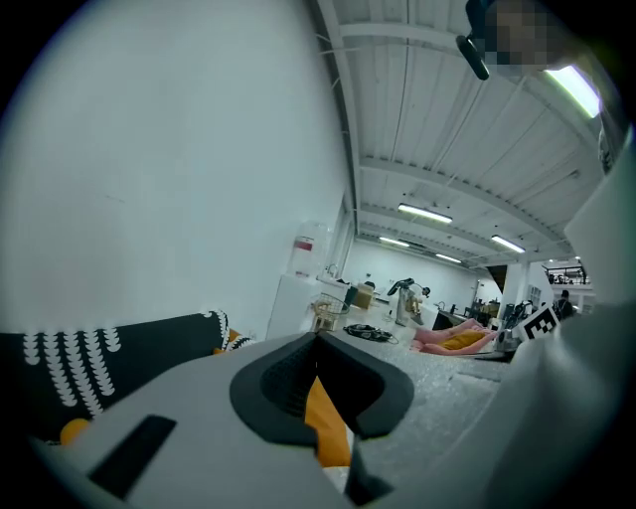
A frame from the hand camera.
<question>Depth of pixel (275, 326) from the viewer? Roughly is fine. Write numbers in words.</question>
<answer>One thousand one hundred eighty-two millimetres.</answer>
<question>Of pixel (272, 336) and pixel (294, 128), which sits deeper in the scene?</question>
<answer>Pixel (272, 336).</answer>
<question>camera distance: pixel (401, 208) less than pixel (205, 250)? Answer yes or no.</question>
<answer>No.</answer>
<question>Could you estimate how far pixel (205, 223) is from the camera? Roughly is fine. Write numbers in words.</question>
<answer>Five hundred thirteen millimetres.</answer>
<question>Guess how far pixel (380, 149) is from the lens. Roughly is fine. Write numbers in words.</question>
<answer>One thousand nine hundred seventy-eight millimetres.</answer>
